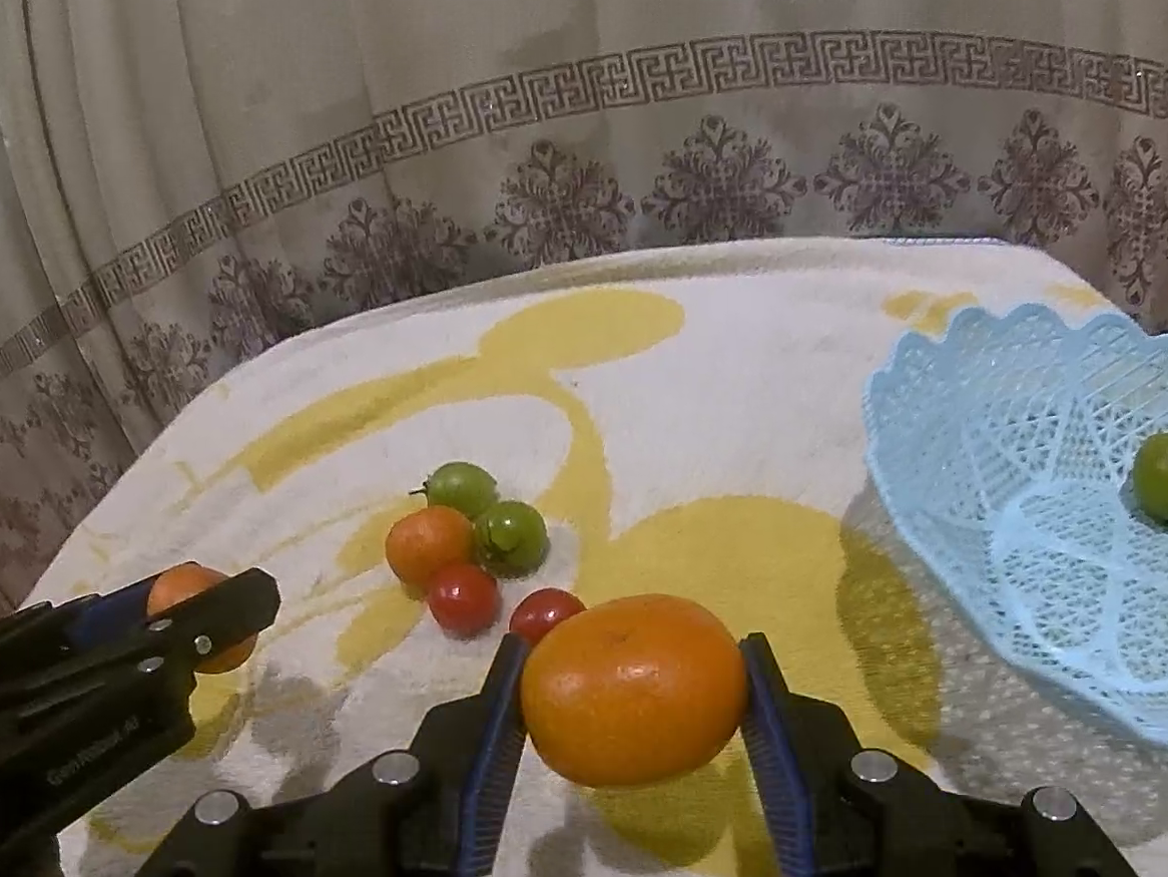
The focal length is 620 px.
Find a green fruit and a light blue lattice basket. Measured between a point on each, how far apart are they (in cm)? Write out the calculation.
Green fruit: at (511, 534), depth ~ 24.2 cm
Light blue lattice basket: at (1006, 431), depth ~ 22.3 cm
Offset across the image ~ 20.9 cm
Depth offset = 24.2 - 22.3 = 1.9 cm
Distance = sqrt(offset across the image**2 + depth offset**2) = sqrt(20.9**2 + 1.9**2) = 21.0 cm
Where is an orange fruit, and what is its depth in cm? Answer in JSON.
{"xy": [633, 693], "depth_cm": 9.9}
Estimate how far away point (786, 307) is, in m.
0.374
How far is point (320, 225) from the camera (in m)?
0.527
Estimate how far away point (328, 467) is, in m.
0.340
